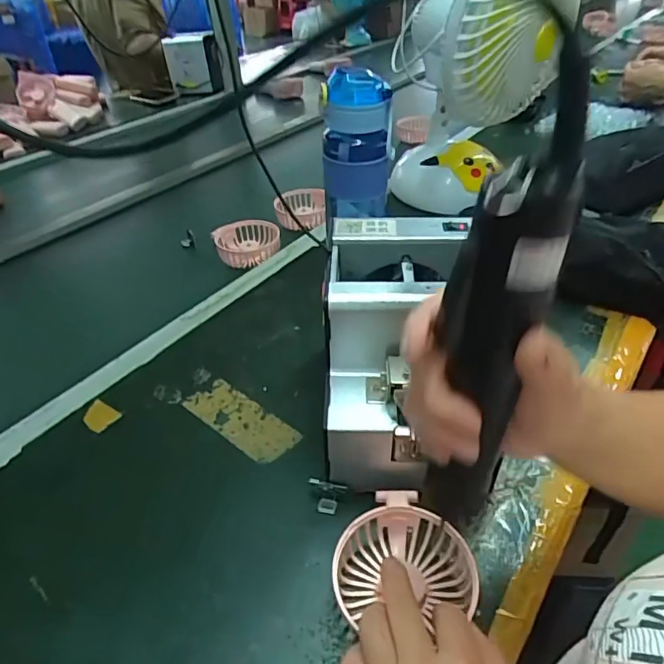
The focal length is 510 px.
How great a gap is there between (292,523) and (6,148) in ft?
3.477

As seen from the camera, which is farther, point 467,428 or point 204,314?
point 204,314

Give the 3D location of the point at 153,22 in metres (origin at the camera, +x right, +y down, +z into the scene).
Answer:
(-0.479, -0.829, 1.358)

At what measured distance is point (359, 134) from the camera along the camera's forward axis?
20.35 inches

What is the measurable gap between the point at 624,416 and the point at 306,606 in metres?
0.229

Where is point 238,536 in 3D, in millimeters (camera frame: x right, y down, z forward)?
(-69, 151, 375)

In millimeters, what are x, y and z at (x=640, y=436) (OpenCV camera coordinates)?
(167, 57, 275)

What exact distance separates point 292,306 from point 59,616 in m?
0.343

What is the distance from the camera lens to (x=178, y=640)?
319mm

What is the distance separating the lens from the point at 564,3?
0.588 meters

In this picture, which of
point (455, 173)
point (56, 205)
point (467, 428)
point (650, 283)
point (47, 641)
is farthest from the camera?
point (56, 205)

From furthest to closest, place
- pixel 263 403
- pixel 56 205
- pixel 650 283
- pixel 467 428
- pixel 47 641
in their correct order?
1. pixel 56 205
2. pixel 650 283
3. pixel 263 403
4. pixel 47 641
5. pixel 467 428

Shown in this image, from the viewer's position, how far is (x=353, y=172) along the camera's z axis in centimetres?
53.6

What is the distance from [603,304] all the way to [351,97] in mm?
343

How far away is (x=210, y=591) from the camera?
34.3 cm

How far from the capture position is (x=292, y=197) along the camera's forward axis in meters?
0.791

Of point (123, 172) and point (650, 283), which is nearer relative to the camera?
point (650, 283)

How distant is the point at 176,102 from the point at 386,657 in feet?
4.523

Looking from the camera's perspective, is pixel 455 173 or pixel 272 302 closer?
pixel 272 302

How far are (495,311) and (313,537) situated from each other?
0.763ft

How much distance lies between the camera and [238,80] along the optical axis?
52.31 inches

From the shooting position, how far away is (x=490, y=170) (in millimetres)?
729

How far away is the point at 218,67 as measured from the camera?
130.2cm
